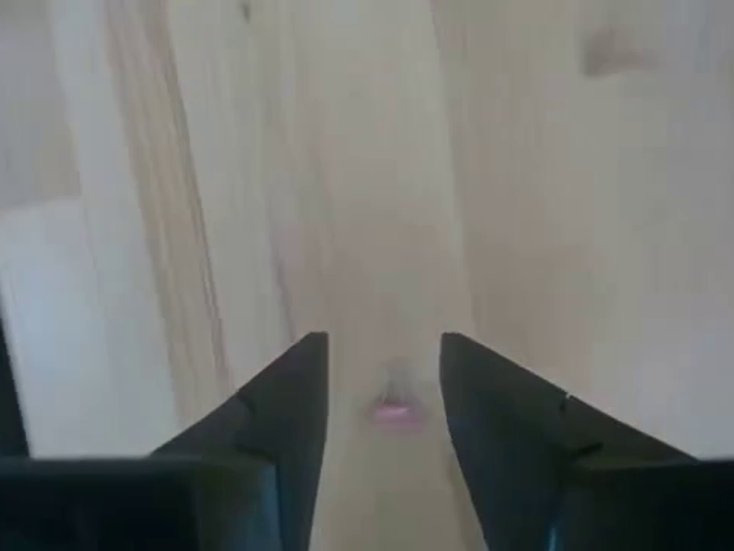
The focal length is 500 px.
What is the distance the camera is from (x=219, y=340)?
6.91 inches

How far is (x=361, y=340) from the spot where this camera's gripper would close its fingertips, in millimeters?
63

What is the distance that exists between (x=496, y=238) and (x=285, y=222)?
72mm

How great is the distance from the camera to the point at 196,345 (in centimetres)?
17.6

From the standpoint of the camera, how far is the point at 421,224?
168 mm

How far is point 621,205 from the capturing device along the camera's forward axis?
0.162 meters

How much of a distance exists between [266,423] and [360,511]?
0.426 feet

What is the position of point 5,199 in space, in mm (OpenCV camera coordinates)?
(-137, -29, 179)

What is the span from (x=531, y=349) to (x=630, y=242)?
0.048 m

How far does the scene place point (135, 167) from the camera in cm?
17.4

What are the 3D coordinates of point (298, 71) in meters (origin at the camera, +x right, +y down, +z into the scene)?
(-0.024, -0.070, 0.168)

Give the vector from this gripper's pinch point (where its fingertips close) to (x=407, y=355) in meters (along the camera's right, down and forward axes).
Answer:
(0.007, 0.009, 0.061)

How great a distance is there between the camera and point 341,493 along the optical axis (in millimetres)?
175

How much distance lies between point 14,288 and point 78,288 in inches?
1.05

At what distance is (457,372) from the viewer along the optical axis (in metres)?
0.096

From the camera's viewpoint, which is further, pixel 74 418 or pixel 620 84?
pixel 74 418

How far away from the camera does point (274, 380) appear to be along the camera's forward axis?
7.6 centimetres

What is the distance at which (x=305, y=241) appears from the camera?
17.1 centimetres

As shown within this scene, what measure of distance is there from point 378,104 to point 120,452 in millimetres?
159

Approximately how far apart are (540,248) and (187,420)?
0.457 feet

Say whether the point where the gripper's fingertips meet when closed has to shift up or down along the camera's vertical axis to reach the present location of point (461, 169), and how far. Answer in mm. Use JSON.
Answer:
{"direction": "up", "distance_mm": 54}

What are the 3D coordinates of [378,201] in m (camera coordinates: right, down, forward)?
(0.004, -0.025, 0.168)

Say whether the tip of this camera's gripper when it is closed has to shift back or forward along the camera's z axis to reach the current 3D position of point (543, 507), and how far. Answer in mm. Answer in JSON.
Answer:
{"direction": "back", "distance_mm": 44}
